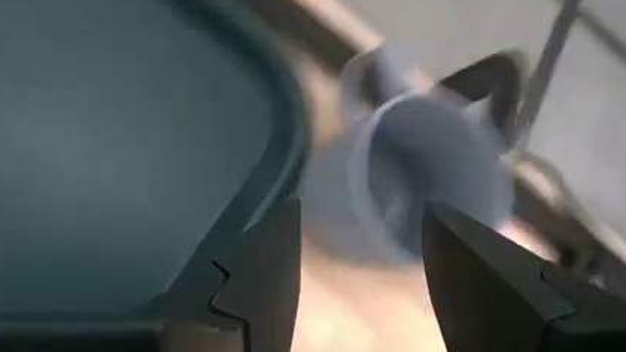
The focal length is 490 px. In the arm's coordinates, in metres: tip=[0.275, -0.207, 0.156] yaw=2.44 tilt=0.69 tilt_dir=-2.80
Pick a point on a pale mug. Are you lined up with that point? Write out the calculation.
Pale mug: pixel (412, 167)
Where the gripper would land if lowered vertically: (215, 231)
Offset right in the image: about 0.106 m
Offset up in the image: about 0.037 m
Image right, in the arm's axes = (cos(yaw), sin(yaw)) = (cos(2.44), sin(2.44)) = (-0.764, 0.645)
Image up, in the arm's axes = (-sin(yaw), cos(yaw)) = (-0.645, -0.764)
Move = offset right * image right + offset up * image up = 0.106 * (-0.764, 0.645) + 0.037 * (-0.645, -0.764) = (-0.105, 0.040) m
Target = tip + move = (0.275, -0.207) + (-0.105, 0.040) = (0.170, -0.167) m
Length of the move = sqrt((-0.105)^2 + 0.040^2) = 0.112 m
Lined up (within 0.02 m)? 0.112 >= 0.02, so no
